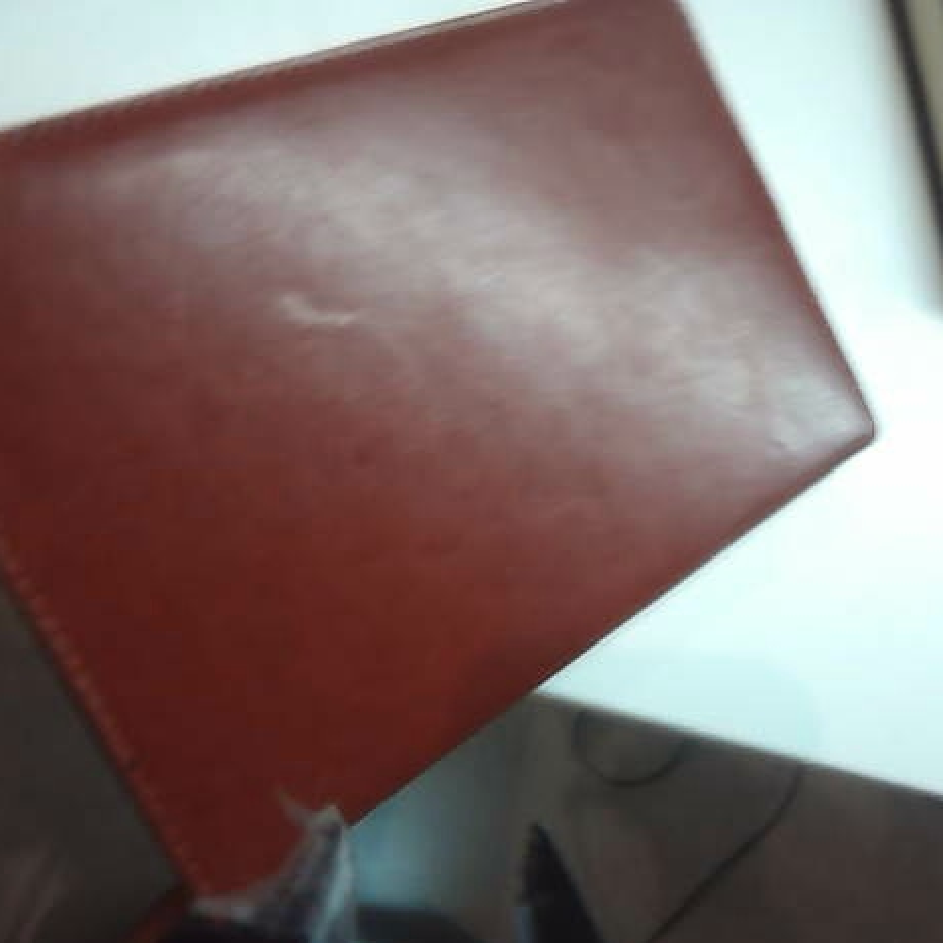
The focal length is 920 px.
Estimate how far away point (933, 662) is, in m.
0.30
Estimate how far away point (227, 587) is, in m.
0.18
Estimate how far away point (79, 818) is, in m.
0.82
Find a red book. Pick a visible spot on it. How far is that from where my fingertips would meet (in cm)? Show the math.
Where the fingertips would meet: pixel (433, 856), depth ≈ 9.5 cm
Red book: pixel (347, 405), depth ≈ 19.3 cm
Ahead = object depth - fingertip depth = 19.3 - 9.5 = 9.8 cm
Right of the fingertips ≈ -2.8 cm
Down from the fingertips ≈ -5.5 cm
Straight-line distance = √(ahead² + right² + down²) = √(9.8² + (-2.8)² + (-5.5)²) = 11.6 cm
